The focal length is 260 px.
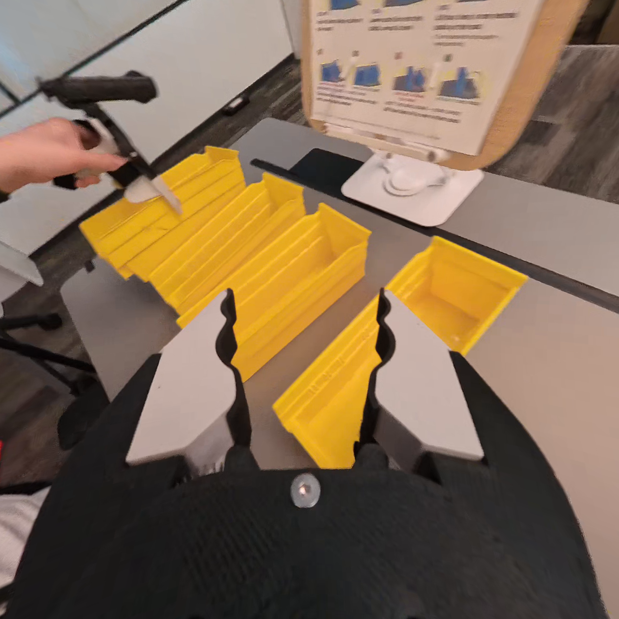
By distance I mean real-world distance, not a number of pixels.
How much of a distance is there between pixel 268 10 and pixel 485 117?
11.694 ft

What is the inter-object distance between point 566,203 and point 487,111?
24.4cm

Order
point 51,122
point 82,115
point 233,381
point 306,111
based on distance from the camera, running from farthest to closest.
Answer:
point 82,115 > point 306,111 > point 51,122 > point 233,381

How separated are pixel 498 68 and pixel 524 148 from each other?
1.629 m

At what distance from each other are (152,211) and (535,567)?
20.37 inches

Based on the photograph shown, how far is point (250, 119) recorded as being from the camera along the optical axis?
2.485 meters

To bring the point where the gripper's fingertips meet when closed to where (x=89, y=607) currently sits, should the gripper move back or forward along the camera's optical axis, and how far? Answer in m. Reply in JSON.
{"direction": "back", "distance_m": 0.115}

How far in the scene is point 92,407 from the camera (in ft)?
1.929

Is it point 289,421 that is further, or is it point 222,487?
point 289,421

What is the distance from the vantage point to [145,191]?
0.399m

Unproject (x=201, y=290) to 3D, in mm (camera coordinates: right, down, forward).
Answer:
(-196, -35, 471)

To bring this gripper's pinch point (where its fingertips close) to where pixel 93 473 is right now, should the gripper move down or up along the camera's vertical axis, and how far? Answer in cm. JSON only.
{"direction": "down", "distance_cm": 4.9}

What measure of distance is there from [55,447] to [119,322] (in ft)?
4.390

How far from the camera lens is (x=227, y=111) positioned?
2604mm

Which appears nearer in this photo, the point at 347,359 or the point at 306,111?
the point at 347,359

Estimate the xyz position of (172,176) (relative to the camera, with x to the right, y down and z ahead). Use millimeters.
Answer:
(-259, -252, 492)

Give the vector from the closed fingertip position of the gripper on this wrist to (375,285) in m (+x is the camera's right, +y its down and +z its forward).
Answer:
(0.110, -0.027, 0.275)

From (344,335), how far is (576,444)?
26.8 cm

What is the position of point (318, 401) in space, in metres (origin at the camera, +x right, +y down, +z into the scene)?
(0.011, 0.119, 0.336)

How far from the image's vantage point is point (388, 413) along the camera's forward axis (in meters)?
0.069

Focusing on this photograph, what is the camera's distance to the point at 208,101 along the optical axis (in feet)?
8.351

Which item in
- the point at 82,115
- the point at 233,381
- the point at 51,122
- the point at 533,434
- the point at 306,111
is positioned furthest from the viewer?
the point at 82,115

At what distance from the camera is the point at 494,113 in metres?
0.284

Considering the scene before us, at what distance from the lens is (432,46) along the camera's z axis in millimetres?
293

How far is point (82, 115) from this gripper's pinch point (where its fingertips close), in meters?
2.947

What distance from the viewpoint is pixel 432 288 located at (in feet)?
1.257
